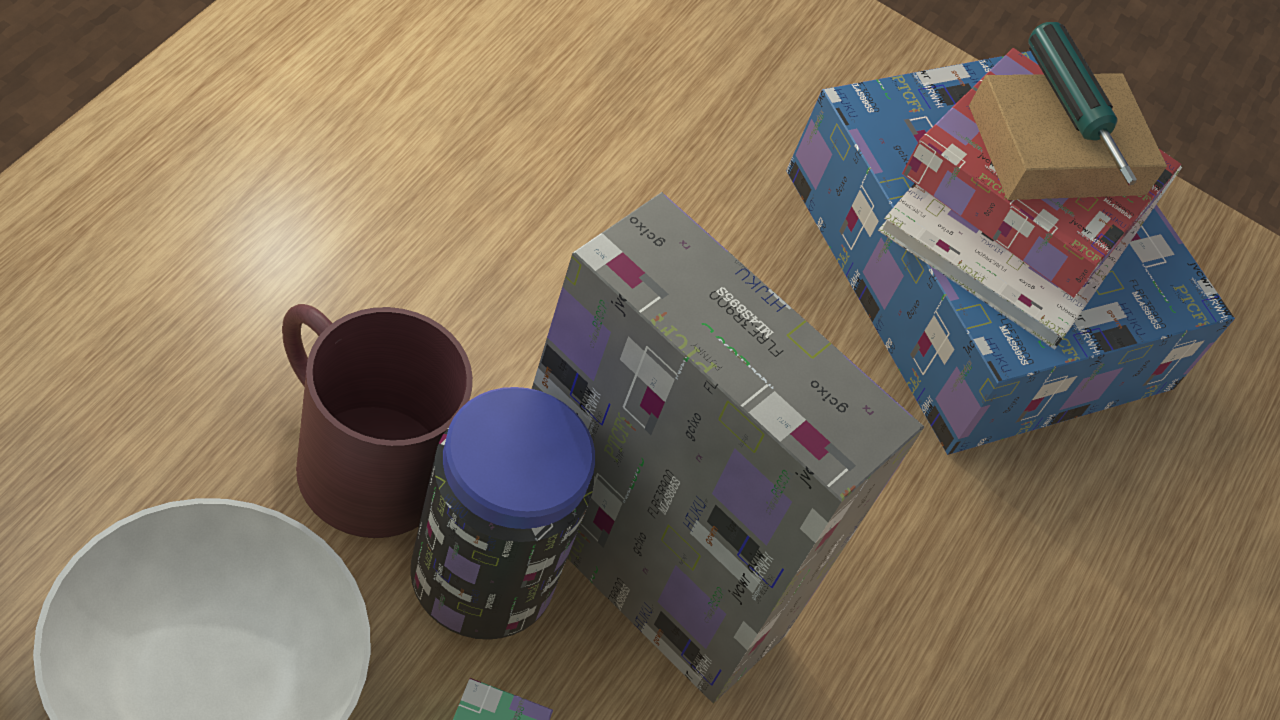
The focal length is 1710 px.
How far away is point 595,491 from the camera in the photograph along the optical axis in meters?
0.856

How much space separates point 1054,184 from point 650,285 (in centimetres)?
31.3

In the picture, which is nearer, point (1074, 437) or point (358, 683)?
point (358, 683)

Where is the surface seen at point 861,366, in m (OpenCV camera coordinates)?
(0.134, 0.004, 1.034)

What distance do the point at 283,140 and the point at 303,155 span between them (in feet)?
0.053

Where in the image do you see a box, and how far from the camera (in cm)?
(1053,145), 95.7 cm

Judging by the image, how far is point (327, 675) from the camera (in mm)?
836

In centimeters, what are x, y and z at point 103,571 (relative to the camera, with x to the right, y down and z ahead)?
(-26.0, 10.3, 83.2)

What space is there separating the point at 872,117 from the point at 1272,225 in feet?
4.804

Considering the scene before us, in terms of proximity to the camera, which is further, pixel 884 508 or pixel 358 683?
pixel 884 508

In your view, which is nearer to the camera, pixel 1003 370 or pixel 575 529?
pixel 575 529

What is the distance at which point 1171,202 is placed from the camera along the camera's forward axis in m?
1.171

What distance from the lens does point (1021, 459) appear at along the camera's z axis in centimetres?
102.1

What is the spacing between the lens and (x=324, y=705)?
2.703 ft

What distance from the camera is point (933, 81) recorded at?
1.071 metres

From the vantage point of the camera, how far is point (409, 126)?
3.486 feet

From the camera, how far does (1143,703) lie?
945 millimetres

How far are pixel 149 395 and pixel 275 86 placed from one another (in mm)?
237

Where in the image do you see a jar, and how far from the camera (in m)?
[501, 512], 0.774 m
